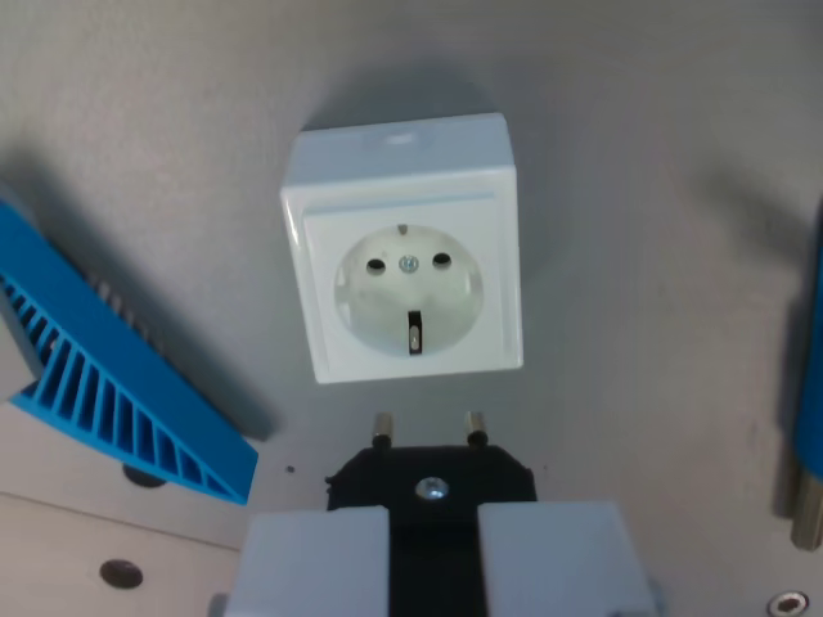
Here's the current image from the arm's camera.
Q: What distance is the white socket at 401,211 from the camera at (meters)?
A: 0.188 m.
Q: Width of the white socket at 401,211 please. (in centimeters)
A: 5.7 cm.
